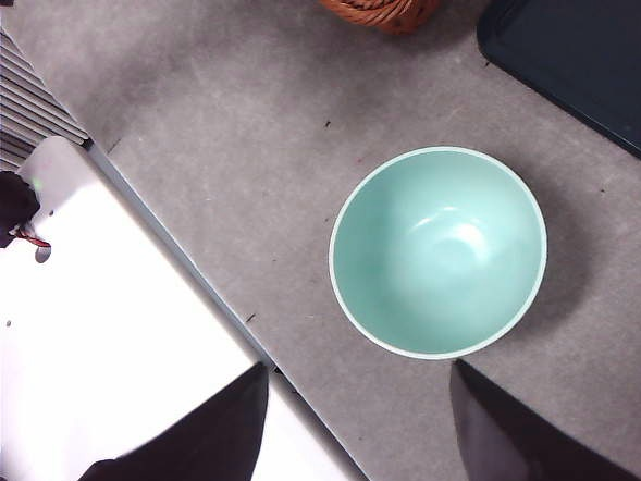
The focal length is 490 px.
### left or right: which way should the teal bowl at pixel <439, 245> move to be centred horizontally in the shot?
A: left
B: right
A: left

### In this photo, with respect to the black tray at pixel <615, 60>, does the teal bowl at pixel <439, 245> appear left or right?
A: right
B: left
B: left

### Is a rightward move of the basket at pixel <397, 16> required to bring it in line with the stationary gripper?
A: Yes
B: No
B: No

### On screen, must the teal bowl at pixel <439, 245> move down or up to reach the basket at pixel <397, 16>?
A: down
B: up
B: up

### If the black tray at pixel <615, 60> is your reference, is the teal bowl at pixel <439, 245> up or down in this image?
A: down
B: up
A: down

